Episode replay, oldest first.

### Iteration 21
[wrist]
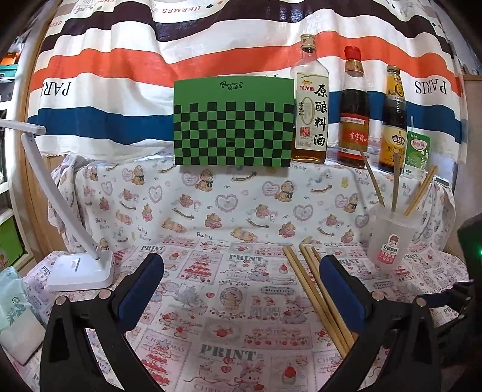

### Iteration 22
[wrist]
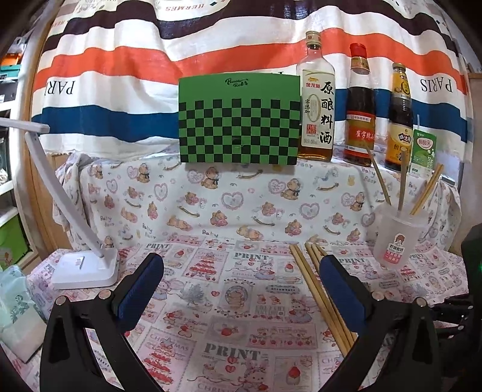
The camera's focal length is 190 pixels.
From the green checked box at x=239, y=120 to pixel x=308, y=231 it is 223 mm.
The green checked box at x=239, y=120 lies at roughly 237 mm from the camera.
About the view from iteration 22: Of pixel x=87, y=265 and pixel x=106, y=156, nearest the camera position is pixel x=87, y=265.
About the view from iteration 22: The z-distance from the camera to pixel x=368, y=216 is 295 mm.
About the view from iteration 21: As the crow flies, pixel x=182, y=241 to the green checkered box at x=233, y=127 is 219 mm.
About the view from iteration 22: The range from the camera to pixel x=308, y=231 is 318 mm.
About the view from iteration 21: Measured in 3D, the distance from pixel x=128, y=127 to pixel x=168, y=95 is 99 mm.
